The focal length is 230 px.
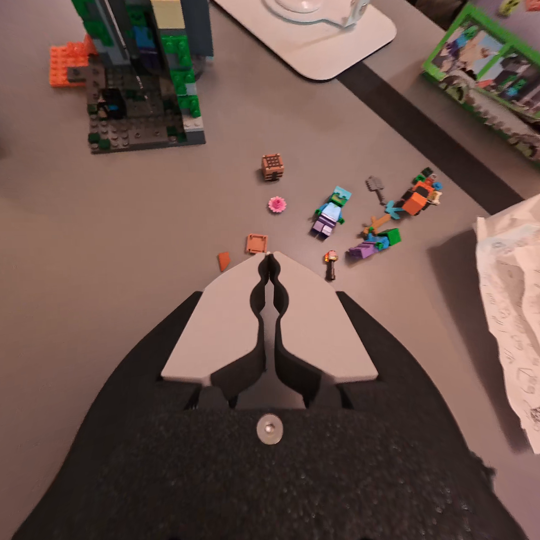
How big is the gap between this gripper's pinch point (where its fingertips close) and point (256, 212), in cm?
6.8

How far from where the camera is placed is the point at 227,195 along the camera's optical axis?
19.8 cm

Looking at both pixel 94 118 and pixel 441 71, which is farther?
pixel 441 71

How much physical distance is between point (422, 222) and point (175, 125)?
24.7 cm

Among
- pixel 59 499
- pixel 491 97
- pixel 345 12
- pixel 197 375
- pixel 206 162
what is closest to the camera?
pixel 59 499

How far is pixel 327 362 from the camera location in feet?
0.22

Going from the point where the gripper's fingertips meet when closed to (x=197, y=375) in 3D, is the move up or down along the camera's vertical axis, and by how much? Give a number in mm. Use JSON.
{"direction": "down", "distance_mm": 39}

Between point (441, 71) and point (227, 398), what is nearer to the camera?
point (227, 398)

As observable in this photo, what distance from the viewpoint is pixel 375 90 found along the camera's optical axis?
10.07 inches

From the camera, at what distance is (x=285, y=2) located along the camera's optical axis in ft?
0.87

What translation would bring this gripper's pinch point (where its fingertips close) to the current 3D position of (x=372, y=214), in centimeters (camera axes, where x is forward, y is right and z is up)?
(6.5, 9.4, 4.2)

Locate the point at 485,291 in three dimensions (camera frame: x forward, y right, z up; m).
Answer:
(0.176, 0.168, -0.017)

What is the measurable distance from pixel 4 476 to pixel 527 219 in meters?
0.40

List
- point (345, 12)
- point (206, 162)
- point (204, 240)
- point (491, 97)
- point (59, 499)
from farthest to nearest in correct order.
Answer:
point (345, 12)
point (491, 97)
point (206, 162)
point (204, 240)
point (59, 499)

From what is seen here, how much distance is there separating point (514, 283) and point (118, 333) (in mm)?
317

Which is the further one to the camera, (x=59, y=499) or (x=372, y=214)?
(x=372, y=214)

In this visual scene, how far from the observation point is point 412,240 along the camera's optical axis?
0.674 ft

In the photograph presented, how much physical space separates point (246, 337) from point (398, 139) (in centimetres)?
27.0

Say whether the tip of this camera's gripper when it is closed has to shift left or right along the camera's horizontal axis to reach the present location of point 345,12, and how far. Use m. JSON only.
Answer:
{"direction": "right", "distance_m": 0.092}

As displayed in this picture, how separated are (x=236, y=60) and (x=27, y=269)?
10.94 inches

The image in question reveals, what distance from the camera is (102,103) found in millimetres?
190

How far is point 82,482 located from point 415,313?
211 millimetres

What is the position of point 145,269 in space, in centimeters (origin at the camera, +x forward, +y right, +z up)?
(17.3, -9.5, 0.1)

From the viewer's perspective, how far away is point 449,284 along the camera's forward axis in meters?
0.20

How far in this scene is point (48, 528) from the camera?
0.04m

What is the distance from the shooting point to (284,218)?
19.8cm

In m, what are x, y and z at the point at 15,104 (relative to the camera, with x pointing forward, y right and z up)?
(0.201, -0.226, 0.147)
